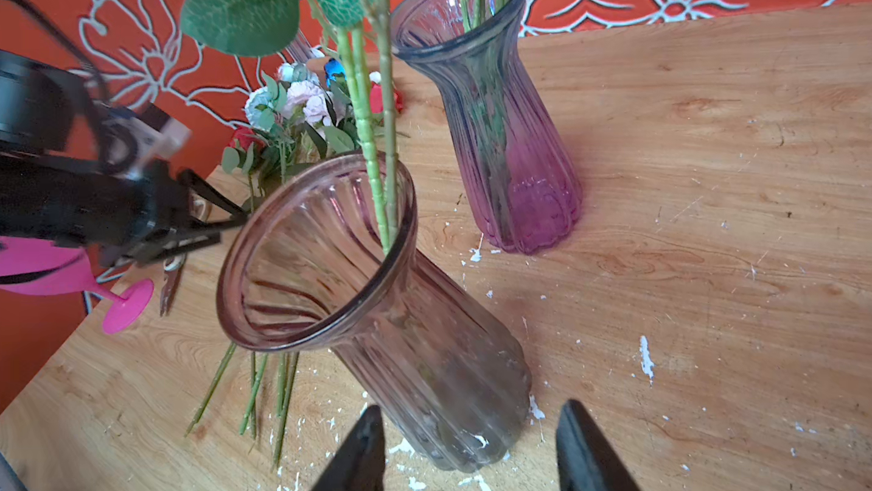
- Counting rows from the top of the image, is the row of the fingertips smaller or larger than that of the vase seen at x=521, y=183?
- larger
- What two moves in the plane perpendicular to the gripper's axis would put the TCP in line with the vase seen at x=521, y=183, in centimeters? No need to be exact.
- 4 cm to the right and 6 cm down
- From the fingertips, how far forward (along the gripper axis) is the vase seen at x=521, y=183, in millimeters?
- 249 mm
